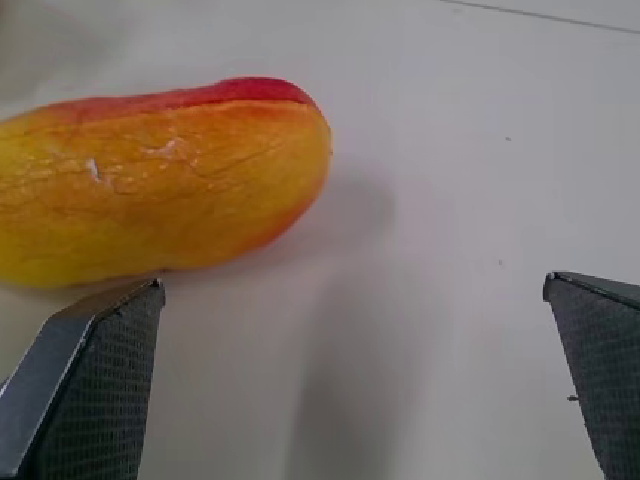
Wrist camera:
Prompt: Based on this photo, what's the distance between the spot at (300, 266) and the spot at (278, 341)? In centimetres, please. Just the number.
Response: 2.7

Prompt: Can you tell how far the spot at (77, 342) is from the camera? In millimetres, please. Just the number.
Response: 67

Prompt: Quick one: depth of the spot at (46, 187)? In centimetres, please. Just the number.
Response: 13.8

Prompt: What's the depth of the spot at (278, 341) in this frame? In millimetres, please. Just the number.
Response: 155

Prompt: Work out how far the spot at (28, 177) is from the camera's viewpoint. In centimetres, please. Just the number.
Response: 13.8

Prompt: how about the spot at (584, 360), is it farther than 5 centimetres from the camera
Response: Yep.

